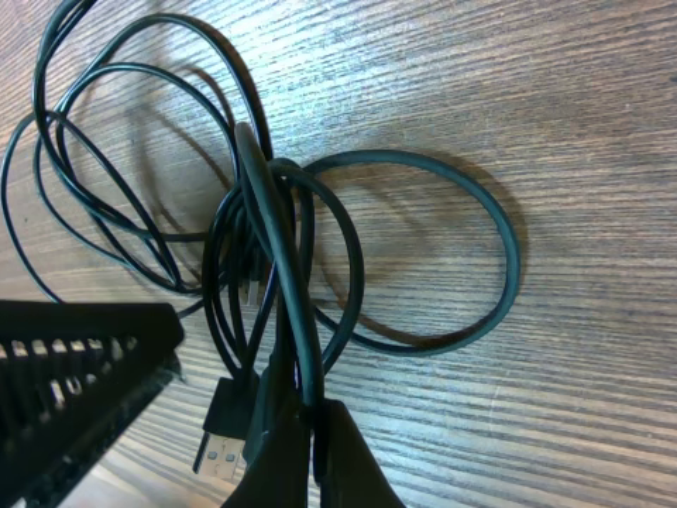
pixel 109,154 behind pixel 35,477 (depth): 11 cm
depth at pixel 593,353: 14 cm
pixel 373,37 z distance from camera: 15 cm
camera range to pixel 471,330: 16 cm
